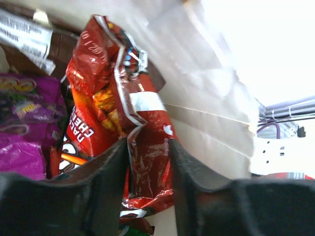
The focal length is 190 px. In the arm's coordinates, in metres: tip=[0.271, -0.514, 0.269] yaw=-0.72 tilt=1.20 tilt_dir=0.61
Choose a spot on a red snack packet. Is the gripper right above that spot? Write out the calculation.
Red snack packet: at (143, 128)
Spot straight below the gripper: (158, 143)
Error right in the picture ≈ -0.015 m
Error up in the picture ≈ 0.009 m
Picture right, in the arm's axes = (cos(yaw), sin(yaw)) = (cos(-0.72), sin(-0.72)) = (0.752, -0.659)
Picture up, in the arm's axes = (-sin(yaw), cos(yaw)) = (0.659, 0.752)
Move = error right × picture right + error up × picture up = -0.015 × (0.752, -0.659) + 0.009 × (0.659, 0.752) = (-0.005, 0.017) m
Goal = tip + move = (0.271, -0.514) + (-0.005, 0.017) = (0.266, -0.497) m
Distance to move = √((-0.005)² + 0.017²) = 0.018 m
Lined up (within 0.02 m)? 0.018 < 0.02, so yes
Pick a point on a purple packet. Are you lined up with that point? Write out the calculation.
Purple packet: at (24, 123)
Spot straight below the gripper: (158, 143)
Error right in the picture ≈ -0.097 m
Error up in the picture ≈ 0.025 m
Picture right, in the arm's axes = (cos(yaw), sin(yaw)) = (cos(-0.72), sin(-0.72)) = (0.752, -0.659)
Picture up, in the arm's axes = (-sin(yaw), cos(yaw)) = (0.659, 0.752)
Move = error right × picture right + error up × picture up = -0.097 × (0.752, -0.659) + 0.025 × (0.659, 0.752) = (-0.056, 0.083) m
Goal = tip + move = (0.271, -0.514) + (-0.056, 0.083) = (0.215, -0.431) m
Distance to move = √((-0.056)² + 0.083²) = 0.100 m
Lined up (within 0.02 m)? 0.100 ≥ 0.02, so no
